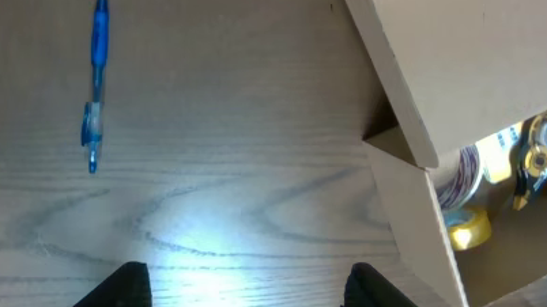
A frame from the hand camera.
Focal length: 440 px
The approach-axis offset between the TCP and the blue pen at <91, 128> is 24.7cm.
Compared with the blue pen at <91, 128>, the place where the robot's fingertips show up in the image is lower.
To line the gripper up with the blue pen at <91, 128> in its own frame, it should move 12.1cm to the left and 8.3cm down.
